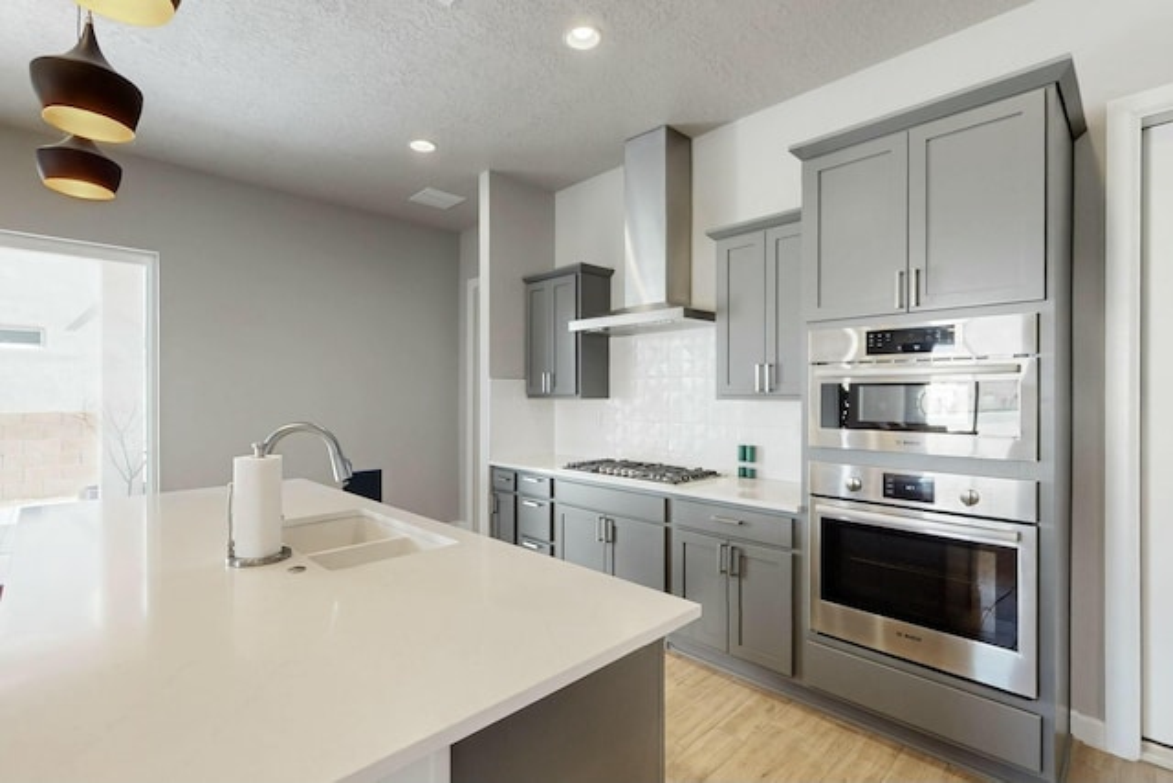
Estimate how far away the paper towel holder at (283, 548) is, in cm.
151.9
